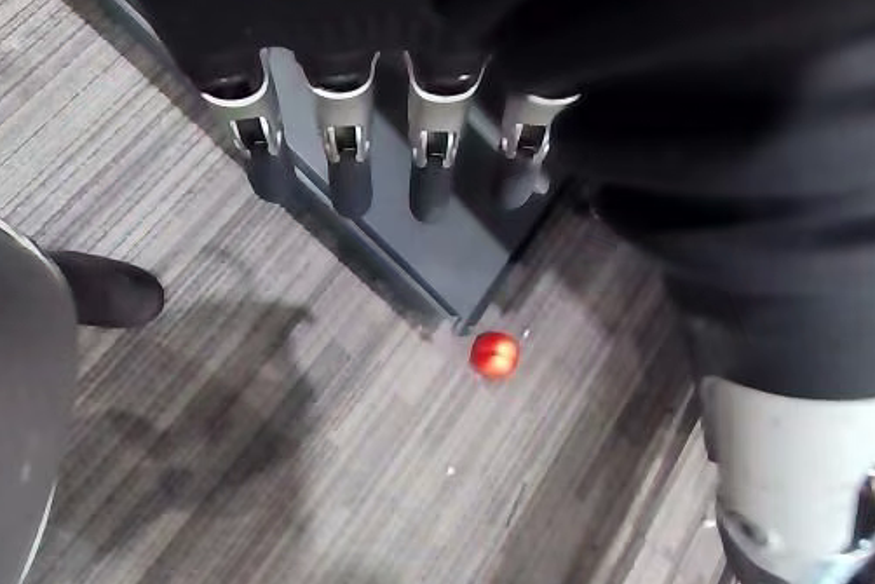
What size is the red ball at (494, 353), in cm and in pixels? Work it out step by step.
Actual size ≈ 6.4 cm
Opposite edges: (494, 332), (494, 379)
Apparent size = 379 − 332 = 47 px
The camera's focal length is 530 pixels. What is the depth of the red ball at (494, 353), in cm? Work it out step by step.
Depth = focal length × actual size ÷ apparent size = 530 × 6.4 ÷ 47 = 72.2 cm
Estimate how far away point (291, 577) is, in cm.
64.4
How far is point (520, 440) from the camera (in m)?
0.783
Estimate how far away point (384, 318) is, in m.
0.701
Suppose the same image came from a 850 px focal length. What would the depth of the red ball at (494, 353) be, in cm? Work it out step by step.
Depth = focal length × actual size ÷ apparent size = 850 × 6.4 ÷ 47 = 115.7 cm
